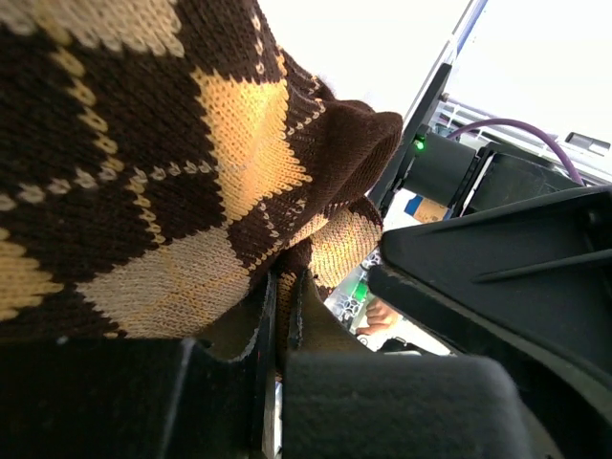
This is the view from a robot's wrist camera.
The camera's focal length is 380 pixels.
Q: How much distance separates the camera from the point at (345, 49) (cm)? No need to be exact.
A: 13
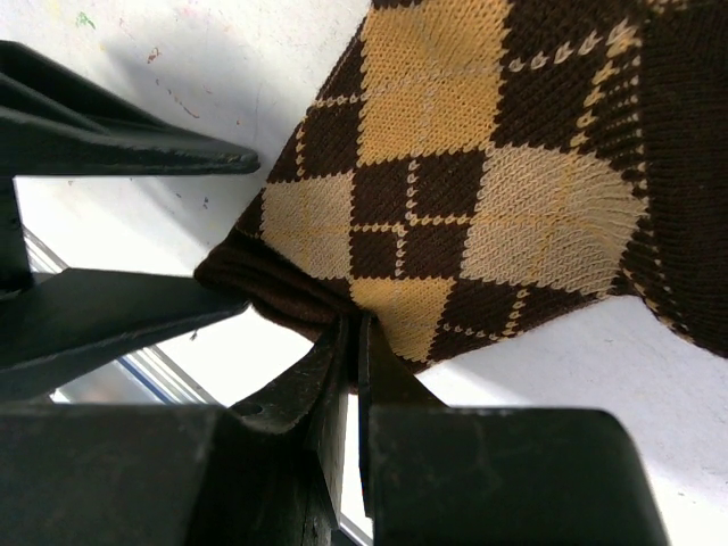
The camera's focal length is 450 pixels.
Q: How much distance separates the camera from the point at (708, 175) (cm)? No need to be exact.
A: 7
